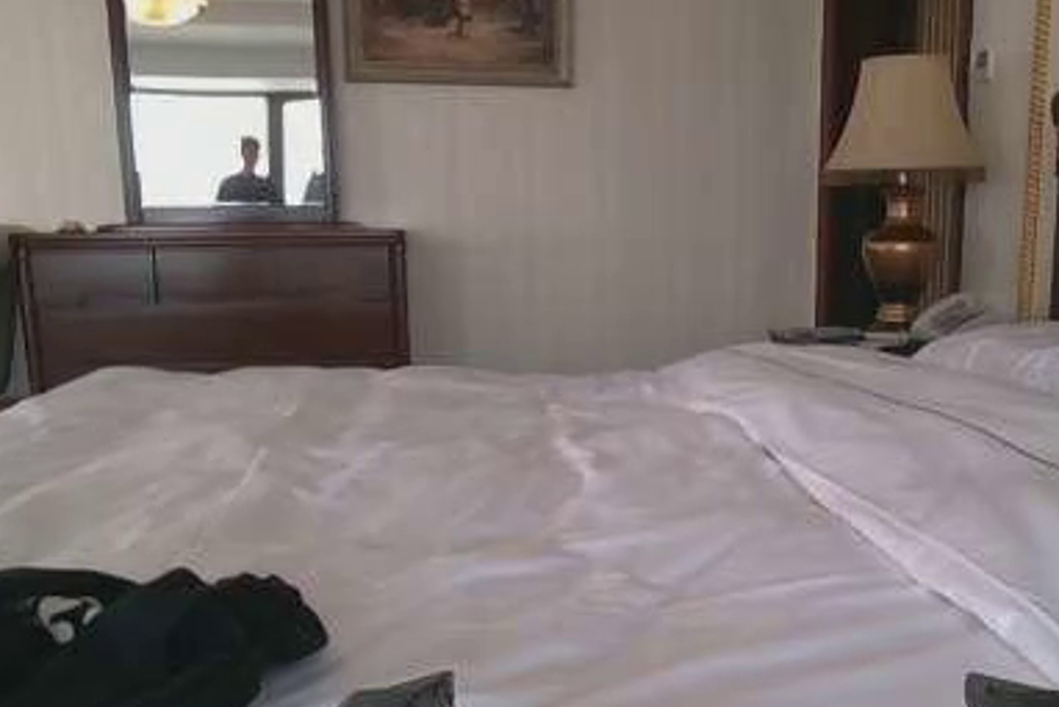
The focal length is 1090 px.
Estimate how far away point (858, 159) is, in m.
2.730
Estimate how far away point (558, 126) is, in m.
3.794
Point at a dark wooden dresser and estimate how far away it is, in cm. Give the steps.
Pixel: (159, 298)
Endpoints: (21, 312), (405, 287)
Span in pixels = √((405 - 21)² + (312 - 287)²) = 385 px
True span ≈ 110.7 cm
Depth = focal length · true span / span in pixels = 1090 · 110.7 / 385 = 313.4 cm
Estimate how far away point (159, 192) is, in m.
3.537
